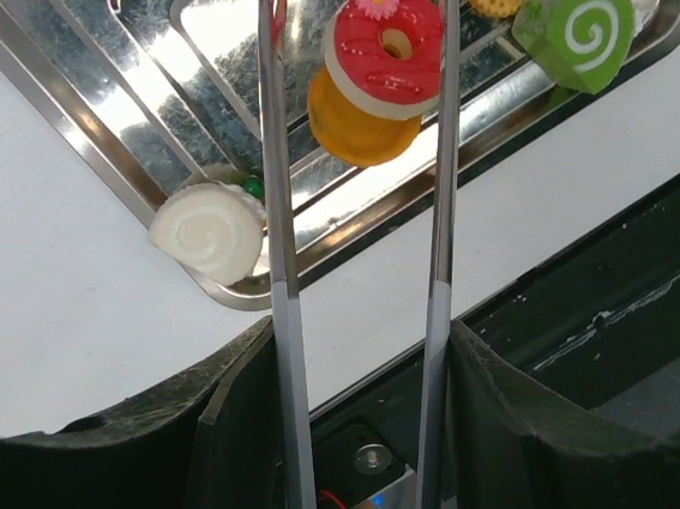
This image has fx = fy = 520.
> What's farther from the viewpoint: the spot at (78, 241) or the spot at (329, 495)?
I'd go with the spot at (329, 495).
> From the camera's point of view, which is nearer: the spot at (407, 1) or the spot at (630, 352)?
Should be the spot at (407, 1).
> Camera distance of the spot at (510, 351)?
Around 38.0 centimeters.
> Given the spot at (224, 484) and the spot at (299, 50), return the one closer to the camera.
The spot at (224, 484).
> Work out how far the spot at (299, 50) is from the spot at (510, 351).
25.4 centimeters or so.
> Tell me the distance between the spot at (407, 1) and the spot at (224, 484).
approx 24.3 centimeters
